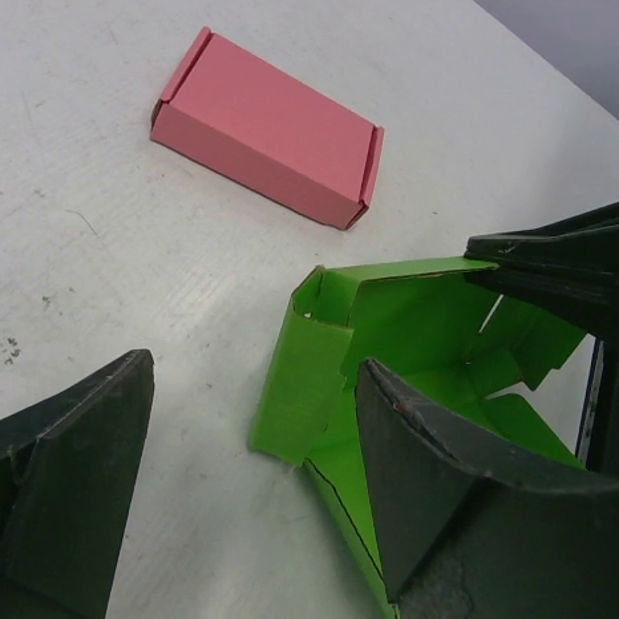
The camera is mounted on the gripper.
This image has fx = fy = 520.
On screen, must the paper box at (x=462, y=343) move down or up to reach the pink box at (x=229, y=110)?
up

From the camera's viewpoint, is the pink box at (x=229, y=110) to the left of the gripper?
yes

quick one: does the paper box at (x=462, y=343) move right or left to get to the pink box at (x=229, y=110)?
left

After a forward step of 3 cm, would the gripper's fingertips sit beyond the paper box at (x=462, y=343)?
no

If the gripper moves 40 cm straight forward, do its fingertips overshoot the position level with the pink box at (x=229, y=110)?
yes

